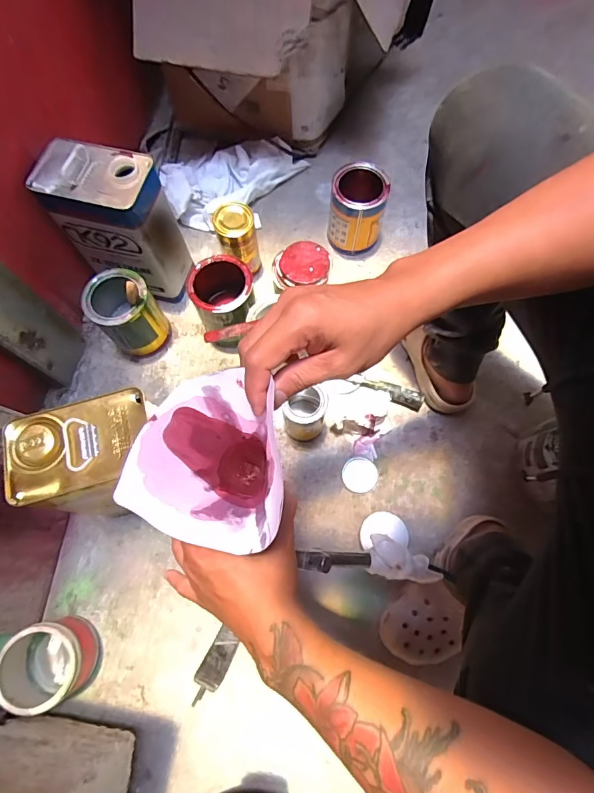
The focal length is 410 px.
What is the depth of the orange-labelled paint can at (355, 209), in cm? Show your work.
Edges: (366, 162), (347, 256)
Physical size: about 18.7 cm
Size in the image = sqrt((366 - 347)^2 + (256 - 162)^2) = 96 px
Distance from the camera = focal length * physical size / size in the image = 410 * 18.7 / 96 = 79.9 cm
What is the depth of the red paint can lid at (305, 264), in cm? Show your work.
Edges: (273, 264), (330, 264)
Physical size: about 9.8 cm
Size in the image = 330 - 273 = 57 px
Distance from the camera = focal length * physical size / size in the image = 410 * 9.8 / 57 = 70.5 cm
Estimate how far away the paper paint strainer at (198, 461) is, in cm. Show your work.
Edges: (237, 367), (237, 555)
Physical size: about 14.1 cm
Size in the image = 555 - 367 = 188 px
Distance from the camera = focal length * physical size / size in the image = 410 * 14.1 / 188 = 30.8 cm
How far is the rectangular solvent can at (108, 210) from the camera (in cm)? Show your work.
Edges: (53, 139), (181, 297)
Physical size: about 34.7 cm
Size in the image = sqrt((181 - 53)^2 + (297 - 139)^2) = 203 px
Distance from the camera = focal length * physical size / size in the image = 410 * 34.7 / 203 = 70.1 cm
